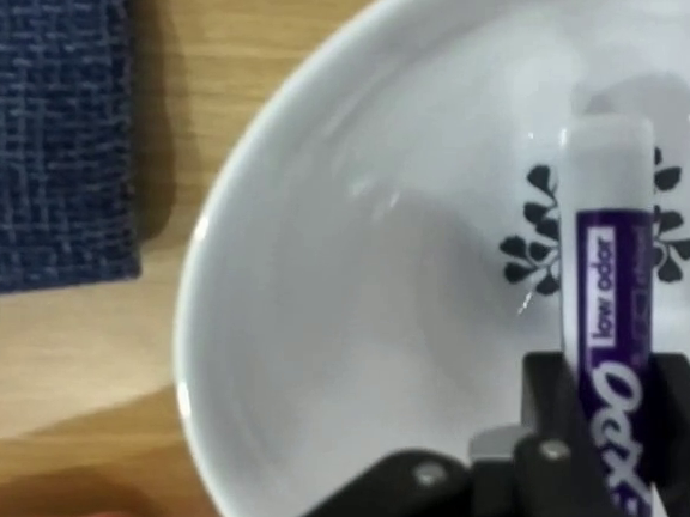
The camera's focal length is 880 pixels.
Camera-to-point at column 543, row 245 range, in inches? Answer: 7 inches
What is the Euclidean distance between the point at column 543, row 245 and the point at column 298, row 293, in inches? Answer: 2 inches
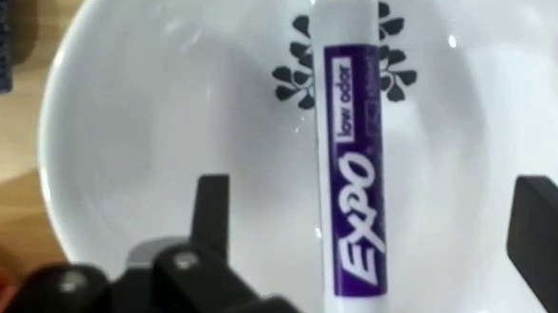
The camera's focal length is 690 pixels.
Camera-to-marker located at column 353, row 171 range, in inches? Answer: 7 inches
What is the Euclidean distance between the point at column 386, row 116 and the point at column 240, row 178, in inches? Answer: 2 inches
